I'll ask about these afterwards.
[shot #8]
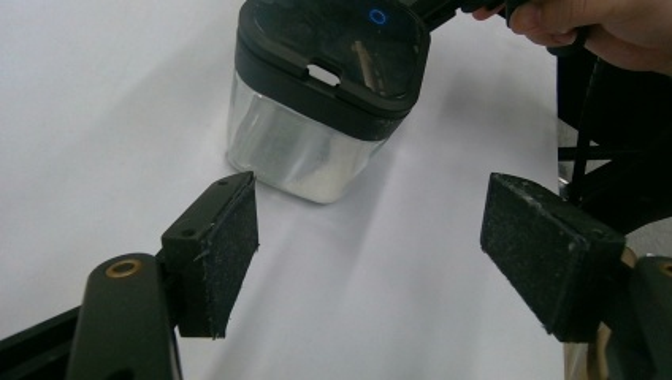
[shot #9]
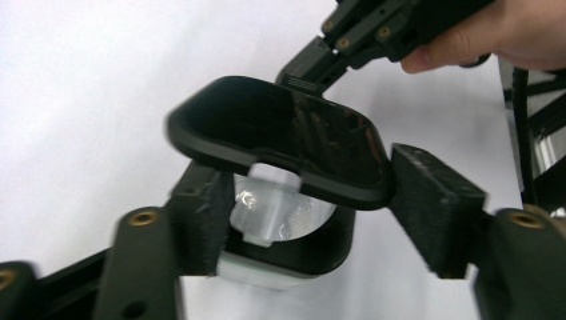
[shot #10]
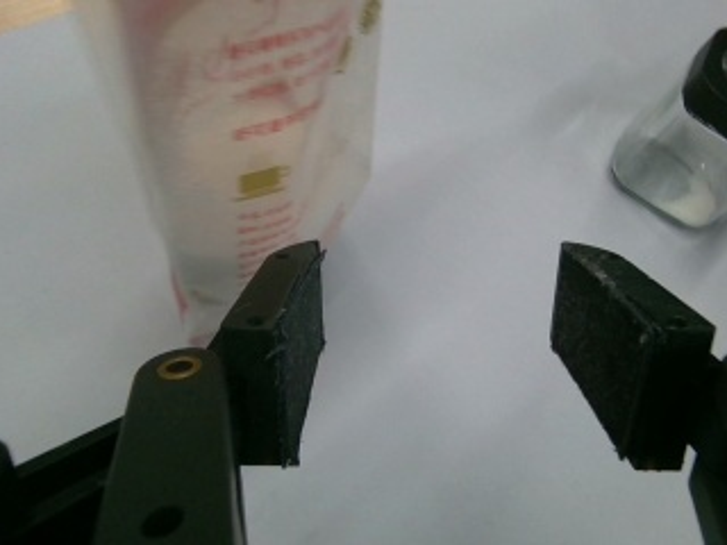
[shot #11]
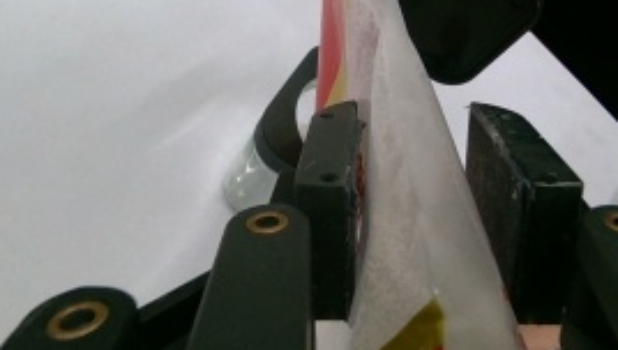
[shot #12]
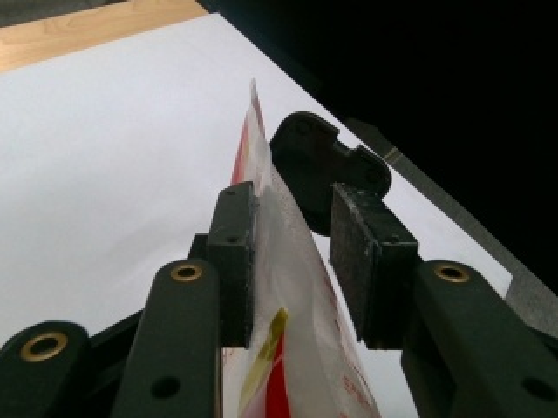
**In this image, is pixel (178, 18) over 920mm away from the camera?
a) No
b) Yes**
a

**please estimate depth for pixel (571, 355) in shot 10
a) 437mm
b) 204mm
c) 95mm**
c

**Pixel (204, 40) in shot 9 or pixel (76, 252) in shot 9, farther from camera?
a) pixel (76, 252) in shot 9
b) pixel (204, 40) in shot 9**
b

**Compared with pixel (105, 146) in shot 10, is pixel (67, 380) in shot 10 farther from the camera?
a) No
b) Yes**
a

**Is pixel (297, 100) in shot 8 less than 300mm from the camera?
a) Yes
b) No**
a

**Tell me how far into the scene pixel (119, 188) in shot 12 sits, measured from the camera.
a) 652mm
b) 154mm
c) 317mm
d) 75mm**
c

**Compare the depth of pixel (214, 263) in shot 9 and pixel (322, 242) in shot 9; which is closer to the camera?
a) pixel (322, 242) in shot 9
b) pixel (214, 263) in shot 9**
b

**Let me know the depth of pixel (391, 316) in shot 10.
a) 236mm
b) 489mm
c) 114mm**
a

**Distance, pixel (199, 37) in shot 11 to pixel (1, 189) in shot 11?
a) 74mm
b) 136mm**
b

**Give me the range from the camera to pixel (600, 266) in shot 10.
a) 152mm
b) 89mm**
b

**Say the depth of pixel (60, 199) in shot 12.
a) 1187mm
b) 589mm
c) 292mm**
c

